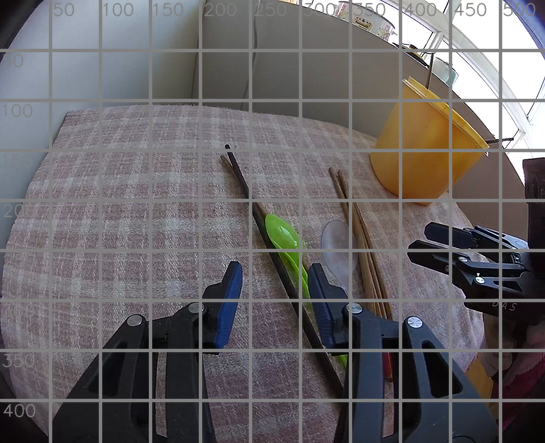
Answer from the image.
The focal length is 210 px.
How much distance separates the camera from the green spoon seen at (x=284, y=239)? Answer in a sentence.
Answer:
The picture puts the green spoon seen at (x=284, y=239) at a depth of 0.15 m.
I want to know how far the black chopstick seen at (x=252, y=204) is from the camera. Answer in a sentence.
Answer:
By my estimate, the black chopstick seen at (x=252, y=204) is 0.17 m from the camera.
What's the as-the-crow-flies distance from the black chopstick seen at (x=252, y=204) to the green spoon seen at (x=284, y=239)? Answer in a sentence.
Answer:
Between the black chopstick seen at (x=252, y=204) and the green spoon seen at (x=284, y=239), the distance is 0.04 m.
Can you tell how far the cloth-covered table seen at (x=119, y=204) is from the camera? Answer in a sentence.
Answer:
Along the camera's viewing axis, the cloth-covered table seen at (x=119, y=204) is 0.14 m out.
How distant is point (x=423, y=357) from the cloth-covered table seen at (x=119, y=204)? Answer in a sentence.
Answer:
The direct distance between the cloth-covered table seen at (x=119, y=204) and point (x=423, y=357) works out to 0.20 m.
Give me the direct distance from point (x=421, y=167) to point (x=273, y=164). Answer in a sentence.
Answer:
In the real scene, point (x=421, y=167) and point (x=273, y=164) are separated by 0.18 m, point to point.
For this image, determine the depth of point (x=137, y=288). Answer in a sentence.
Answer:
The z-distance from the camera to point (x=137, y=288) is 0.11 m.
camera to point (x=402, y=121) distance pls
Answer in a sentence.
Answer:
From where the picture was taken, point (x=402, y=121) is about 0.20 m away.
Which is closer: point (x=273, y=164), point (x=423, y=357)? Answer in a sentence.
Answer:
Between point (x=273, y=164) and point (x=423, y=357), the one that comes first in depth is point (x=423, y=357).
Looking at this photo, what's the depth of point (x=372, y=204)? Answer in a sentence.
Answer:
The estimated depth of point (x=372, y=204) from the camera is 0.22 m.
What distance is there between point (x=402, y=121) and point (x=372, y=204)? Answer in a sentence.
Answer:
As the crow flies, point (x=402, y=121) to point (x=372, y=204) is 0.11 m.
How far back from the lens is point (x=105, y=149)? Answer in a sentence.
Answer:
From the lens, point (x=105, y=149) is about 0.16 m away.
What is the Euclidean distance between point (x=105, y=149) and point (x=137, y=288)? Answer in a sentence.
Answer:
The distance of point (x=105, y=149) from point (x=137, y=288) is about 0.15 m.
